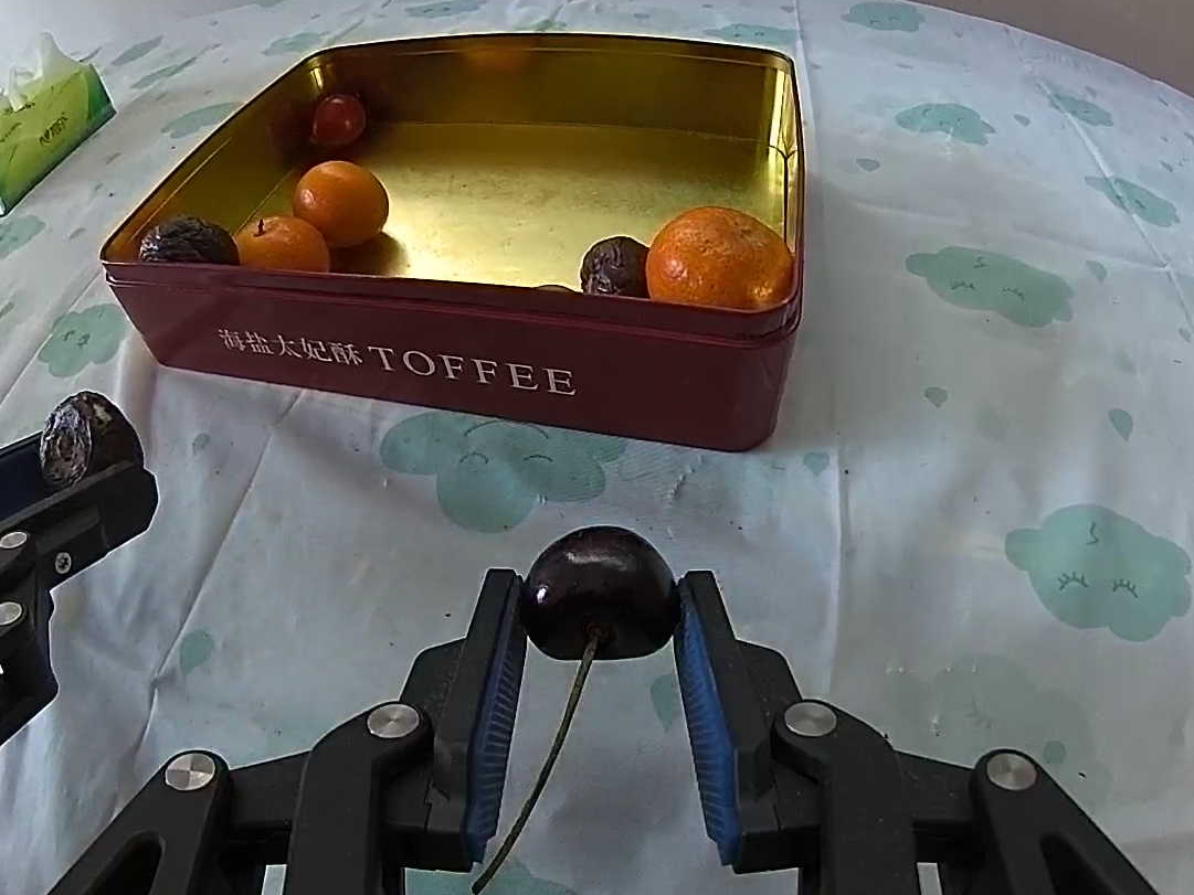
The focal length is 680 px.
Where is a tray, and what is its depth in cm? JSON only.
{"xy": [511, 149], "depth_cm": 29.7}
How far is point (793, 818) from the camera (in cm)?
6.5
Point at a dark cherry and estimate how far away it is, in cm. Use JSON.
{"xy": [598, 577], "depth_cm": 11.0}
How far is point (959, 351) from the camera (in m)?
0.210
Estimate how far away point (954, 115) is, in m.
0.322
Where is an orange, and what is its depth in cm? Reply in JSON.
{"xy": [714, 254], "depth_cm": 17.2}
